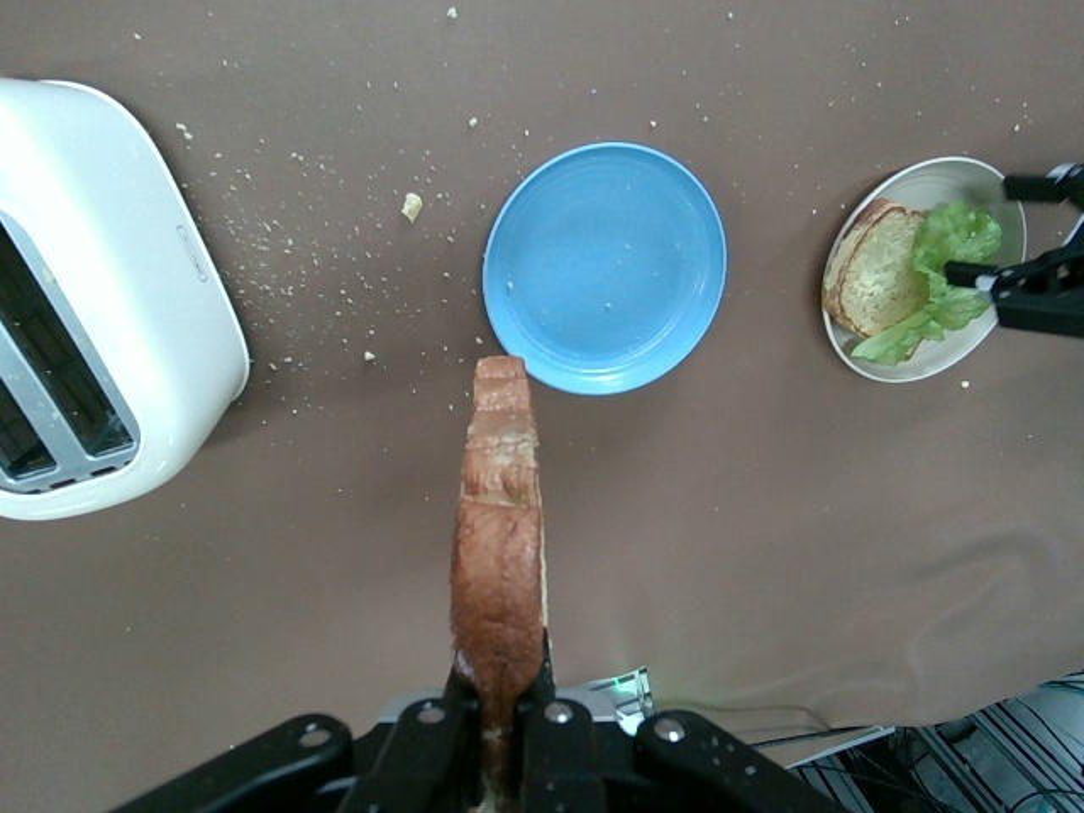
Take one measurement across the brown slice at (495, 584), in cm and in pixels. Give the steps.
True size: about 1.8 cm
Edges: (451, 584), (544, 584)
Size in pixels = 544 - 451 = 93 px
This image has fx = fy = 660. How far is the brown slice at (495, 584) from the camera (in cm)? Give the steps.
Distance from the camera = focal length * true size / size in pixels = 660 * 1.8 / 93 = 12.8 cm
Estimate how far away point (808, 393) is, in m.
0.624
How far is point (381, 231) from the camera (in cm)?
48.9
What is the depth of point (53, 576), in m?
0.544
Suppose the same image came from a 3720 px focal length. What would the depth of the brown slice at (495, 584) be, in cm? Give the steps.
Distance from the camera = focal length * true size / size in pixels = 3720 * 1.8 / 93 = 72.0 cm
